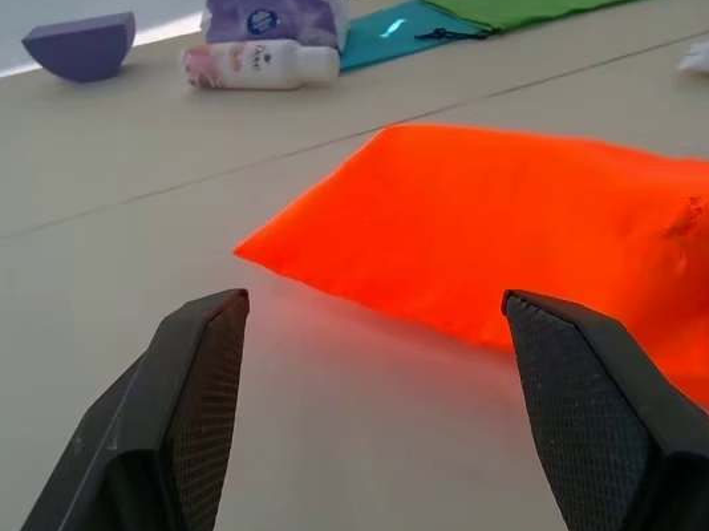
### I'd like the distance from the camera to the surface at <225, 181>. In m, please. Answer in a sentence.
From the viewpoint of this photo, the surface at <225, 181> is 0.308 meters away.

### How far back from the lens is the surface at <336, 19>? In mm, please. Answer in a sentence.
The camera is separated from the surface at <336, 19> by 467 millimeters.

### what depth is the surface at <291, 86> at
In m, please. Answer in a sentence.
The depth of the surface at <291, 86> is 0.421 meters.

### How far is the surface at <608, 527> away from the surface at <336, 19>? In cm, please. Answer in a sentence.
Measured in 3D, the distance from the surface at <608, 527> to the surface at <336, 19> is 47.6 centimeters.

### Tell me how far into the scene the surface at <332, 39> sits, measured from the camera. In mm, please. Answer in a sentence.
Measured from the camera, the surface at <332, 39> is 467 millimeters away.

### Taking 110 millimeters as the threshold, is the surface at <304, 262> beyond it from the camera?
Yep

